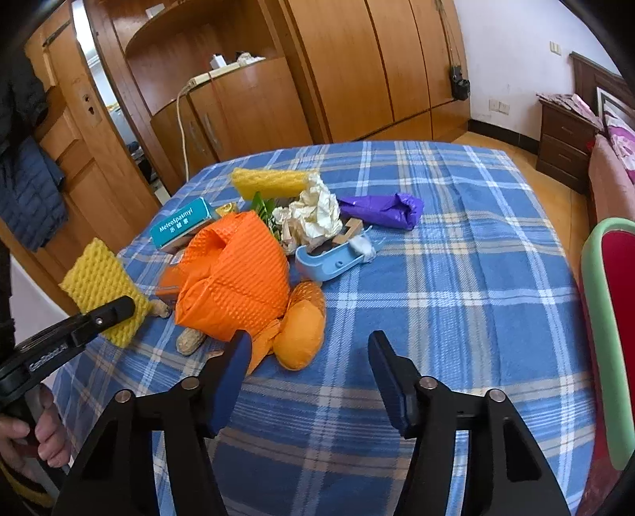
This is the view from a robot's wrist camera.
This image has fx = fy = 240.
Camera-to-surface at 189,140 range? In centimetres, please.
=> 71.2 cm
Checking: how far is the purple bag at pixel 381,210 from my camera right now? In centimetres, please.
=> 18.8 cm
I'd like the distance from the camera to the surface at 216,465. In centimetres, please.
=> 10.6 cm
